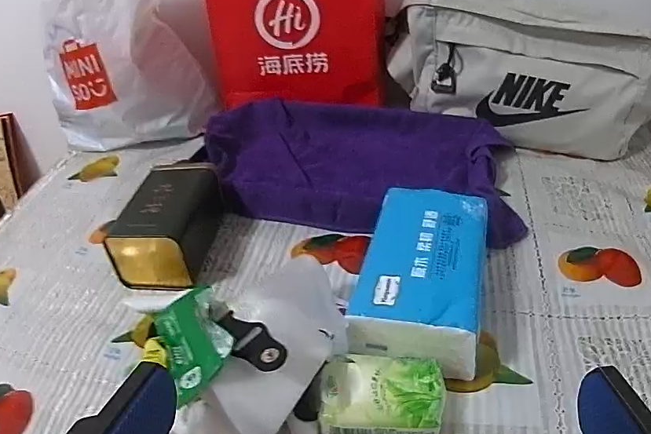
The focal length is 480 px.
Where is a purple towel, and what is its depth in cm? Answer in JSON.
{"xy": [321, 165], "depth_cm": 56.3}
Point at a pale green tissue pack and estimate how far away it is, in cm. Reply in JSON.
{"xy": [369, 395], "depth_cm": 29.4}
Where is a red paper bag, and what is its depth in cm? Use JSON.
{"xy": [295, 2], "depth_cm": 55.9}
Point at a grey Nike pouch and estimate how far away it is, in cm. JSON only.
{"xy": [561, 80], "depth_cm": 53.6}
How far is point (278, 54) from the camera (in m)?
0.606
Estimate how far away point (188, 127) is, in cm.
63.1
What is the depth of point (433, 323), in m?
0.301
